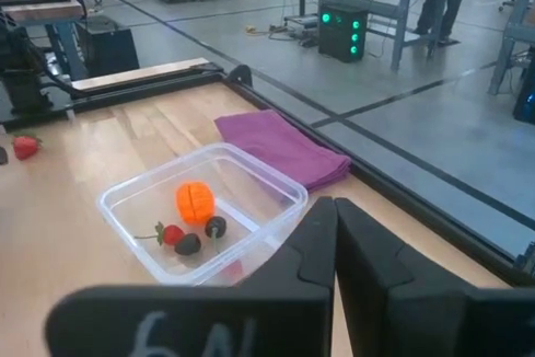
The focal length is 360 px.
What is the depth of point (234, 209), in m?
0.45
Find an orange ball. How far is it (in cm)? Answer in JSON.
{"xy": [195, 196], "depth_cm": 40.8}
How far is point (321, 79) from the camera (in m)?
3.18
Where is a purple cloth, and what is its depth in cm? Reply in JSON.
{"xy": [257, 131], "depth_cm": 59.4}
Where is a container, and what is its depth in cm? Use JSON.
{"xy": [260, 197], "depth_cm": 46.4}
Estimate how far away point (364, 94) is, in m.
2.92
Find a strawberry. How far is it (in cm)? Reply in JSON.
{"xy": [26, 144], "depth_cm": 54.4}
